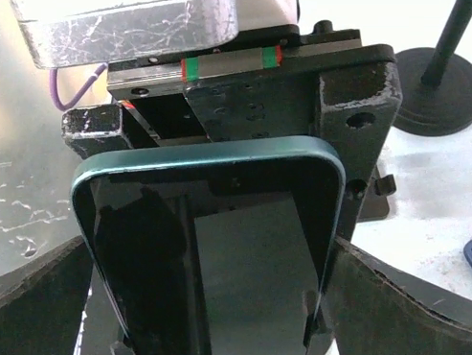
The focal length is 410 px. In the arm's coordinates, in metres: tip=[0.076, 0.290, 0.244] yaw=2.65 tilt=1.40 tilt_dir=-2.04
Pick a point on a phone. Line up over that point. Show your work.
Phone: at (209, 216)
Spot straight below the gripper: (203, 243)
Gap right in the picture ~ 0.007 m
Gap up in the picture ~ -0.007 m, ignoring height (the point only appears above the landing spot because of the viewpoint)
Picture right, in the arm's axes = (cos(yaw), sin(yaw)) = (cos(2.65), sin(2.65)) = (-0.882, 0.472)
Picture up, in the arm's axes = (-sin(yaw), cos(yaw)) = (-0.472, -0.882)
Move = gap right * picture right + gap up * picture up = 0.007 * (-0.882, 0.472) + (-0.007) * (-0.472, -0.882) = (-0.003, 0.009) m
Goal = tip + move = (0.076, 0.290) + (-0.003, 0.009) = (0.073, 0.299) m
Length of the move = sqrt((-0.003)**2 + 0.009**2) = 0.009 m
Lined up to begin with (within 0.02 m)? 0.009 < 0.02, so yes
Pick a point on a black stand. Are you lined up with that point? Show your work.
Black stand: at (442, 82)
Spot straight below the gripper: (203, 243)
Gap right in the picture ~ 0.220 m
Gap up in the picture ~ 0.254 m
Picture right, in the arm's axes = (cos(yaw), sin(yaw)) = (cos(2.65), sin(2.65)) = (-0.882, 0.472)
Picture up, in the arm's axes = (-sin(yaw), cos(yaw)) = (-0.472, -0.882)
Move = gap right * picture right + gap up * picture up = 0.220 * (-0.882, 0.472) + 0.254 * (-0.472, -0.882) = (-0.314, -0.120) m
Goal = tip + move = (0.076, 0.290) + (-0.314, -0.120) = (-0.238, 0.170) m
Length of the move = sqrt((-0.314)**2 + (-0.120)**2) = 0.336 m
Lined up (within 0.02 m)? 0.336 >= 0.02, so no
